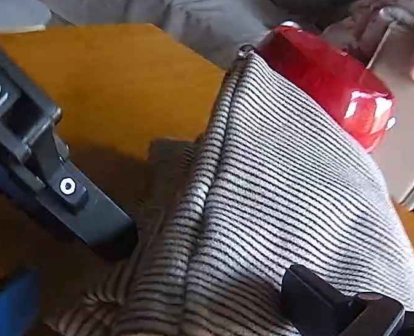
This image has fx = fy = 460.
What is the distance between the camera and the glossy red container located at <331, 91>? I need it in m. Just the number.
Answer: 0.64
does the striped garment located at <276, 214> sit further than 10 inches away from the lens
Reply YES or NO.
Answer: NO
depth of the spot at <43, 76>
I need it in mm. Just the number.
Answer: 337
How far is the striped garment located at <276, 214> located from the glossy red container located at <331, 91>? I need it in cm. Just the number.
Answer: 53
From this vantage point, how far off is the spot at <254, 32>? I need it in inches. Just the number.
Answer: 41
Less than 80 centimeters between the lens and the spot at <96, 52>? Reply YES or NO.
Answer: YES
